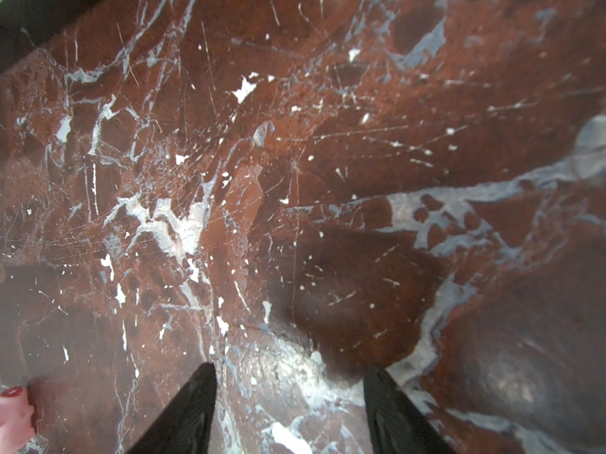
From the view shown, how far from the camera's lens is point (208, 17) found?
0.129 meters

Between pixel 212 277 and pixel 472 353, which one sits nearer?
pixel 472 353

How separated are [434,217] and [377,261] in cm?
2.5

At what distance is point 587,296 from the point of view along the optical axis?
3.24 inches

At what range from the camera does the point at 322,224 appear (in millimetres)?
110

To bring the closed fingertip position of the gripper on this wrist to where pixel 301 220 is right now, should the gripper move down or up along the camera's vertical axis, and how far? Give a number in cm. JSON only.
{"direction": "up", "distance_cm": 5.4}

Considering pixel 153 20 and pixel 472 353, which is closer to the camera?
pixel 472 353

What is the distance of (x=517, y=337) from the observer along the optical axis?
88 mm

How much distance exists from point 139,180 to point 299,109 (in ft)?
0.350

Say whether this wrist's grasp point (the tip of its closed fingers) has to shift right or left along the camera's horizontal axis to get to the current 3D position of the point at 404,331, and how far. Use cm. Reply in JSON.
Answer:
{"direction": "right", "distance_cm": 4.6}

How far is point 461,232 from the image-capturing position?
3.66 inches

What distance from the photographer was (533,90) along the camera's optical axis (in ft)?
0.281

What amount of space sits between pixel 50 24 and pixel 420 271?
0.960ft

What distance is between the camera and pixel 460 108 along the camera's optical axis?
92mm

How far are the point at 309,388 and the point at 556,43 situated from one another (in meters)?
0.144

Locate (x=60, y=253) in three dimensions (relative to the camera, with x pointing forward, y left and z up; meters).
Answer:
(0.183, 0.186, -0.019)

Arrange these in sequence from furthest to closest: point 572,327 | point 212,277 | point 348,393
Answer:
point 212,277
point 348,393
point 572,327

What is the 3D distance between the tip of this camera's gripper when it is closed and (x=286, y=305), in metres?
0.029

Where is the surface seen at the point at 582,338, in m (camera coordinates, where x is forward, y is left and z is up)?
(0.083, -0.084, -0.031)

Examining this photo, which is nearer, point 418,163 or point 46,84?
point 418,163

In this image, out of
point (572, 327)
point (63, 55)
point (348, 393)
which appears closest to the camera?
point (572, 327)

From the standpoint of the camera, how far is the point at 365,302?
0.344ft

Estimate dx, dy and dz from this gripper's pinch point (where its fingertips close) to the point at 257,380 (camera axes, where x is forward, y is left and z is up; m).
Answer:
(0.030, 0.015, -0.019)

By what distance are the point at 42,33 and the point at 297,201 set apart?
0.245 meters

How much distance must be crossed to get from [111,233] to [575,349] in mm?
224

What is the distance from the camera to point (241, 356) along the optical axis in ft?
0.415

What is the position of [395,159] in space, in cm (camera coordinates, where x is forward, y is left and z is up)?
(10.0, -3.5, 2.4)
